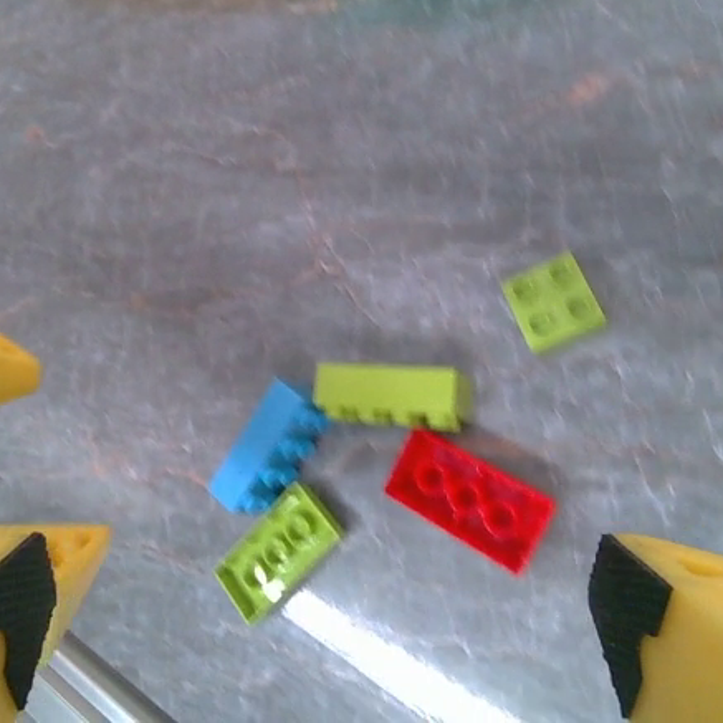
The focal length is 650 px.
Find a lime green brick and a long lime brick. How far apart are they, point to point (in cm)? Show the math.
Lime green brick: at (298, 531), depth ≈ 30.8 cm
Long lime brick: at (353, 392), depth ≈ 28.4 cm
Gap across the image ≈ 7.3 cm
Depth gap = 30.8 - 28.4 = 2.4 cm
Straight-line distance = √(gap across the image² + depth gap²) = √(7.3² + 2.4²) = 7.7 cm
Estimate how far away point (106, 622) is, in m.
0.355
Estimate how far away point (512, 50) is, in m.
0.319
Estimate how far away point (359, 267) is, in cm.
33.1
